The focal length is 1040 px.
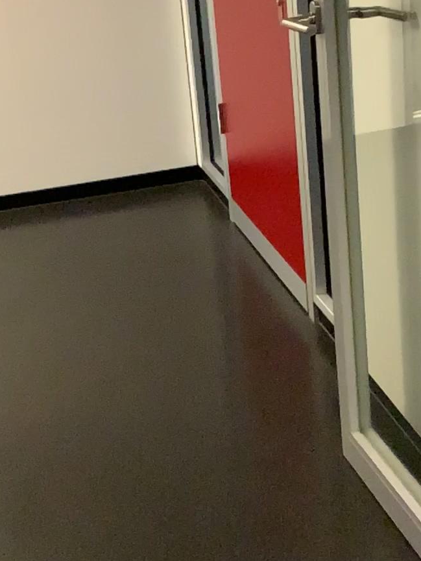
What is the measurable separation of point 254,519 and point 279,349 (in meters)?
0.78

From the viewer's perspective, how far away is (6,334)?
3292 millimetres

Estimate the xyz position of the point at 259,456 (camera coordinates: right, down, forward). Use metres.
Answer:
(0.12, 0.42, 2.54)

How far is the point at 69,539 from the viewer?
2300 mm

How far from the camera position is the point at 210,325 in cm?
321

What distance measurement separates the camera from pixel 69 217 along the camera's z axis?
168 inches

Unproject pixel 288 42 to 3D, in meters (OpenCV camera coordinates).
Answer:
(0.22, -0.65, 2.80)

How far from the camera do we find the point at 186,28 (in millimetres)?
4271

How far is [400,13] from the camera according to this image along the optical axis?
2.11m

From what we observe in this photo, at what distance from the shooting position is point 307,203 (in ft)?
9.74

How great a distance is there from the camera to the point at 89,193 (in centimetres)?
447

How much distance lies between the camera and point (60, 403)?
286 cm

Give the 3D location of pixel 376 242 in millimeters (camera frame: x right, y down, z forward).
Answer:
(396, -92, 2476)
